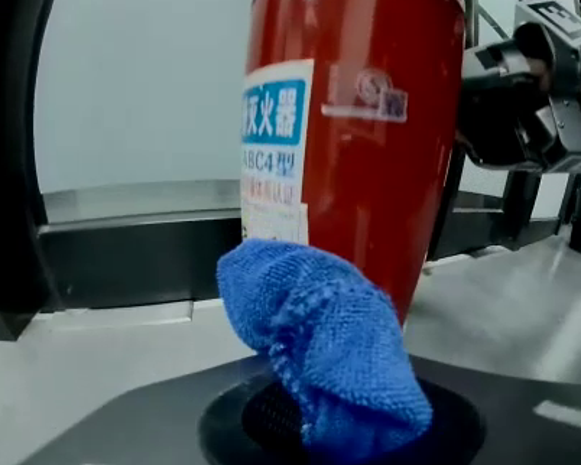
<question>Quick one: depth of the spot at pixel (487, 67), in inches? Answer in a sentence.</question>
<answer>Relative to the camera, the spot at pixel (487, 67) sits at a depth of 4.0 in.</answer>
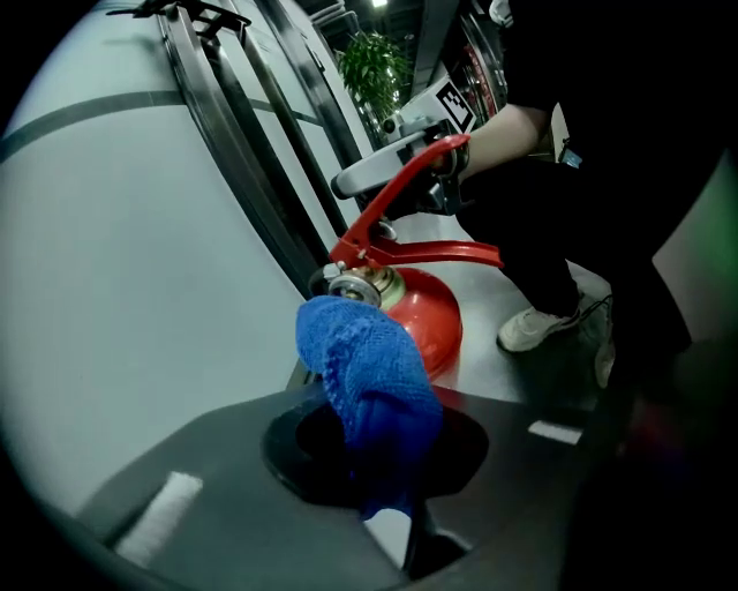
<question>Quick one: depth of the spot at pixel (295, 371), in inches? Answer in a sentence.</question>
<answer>Relative to the camera, the spot at pixel (295, 371) sits at a depth of 14.0 in.</answer>
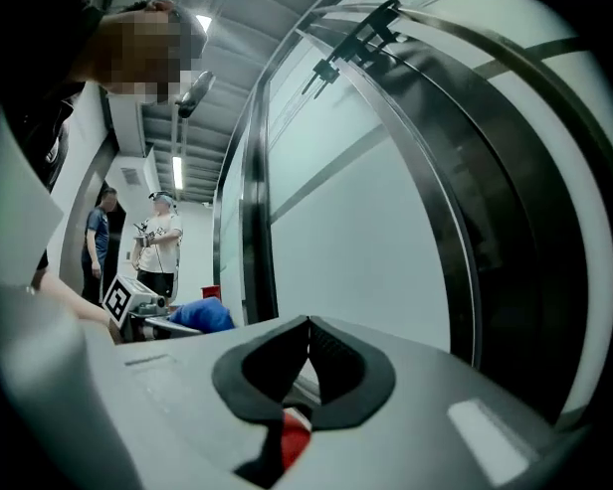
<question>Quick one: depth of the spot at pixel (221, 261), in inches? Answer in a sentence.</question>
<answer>Relative to the camera, the spot at pixel (221, 261) sits at a depth of 79.9 in.</answer>
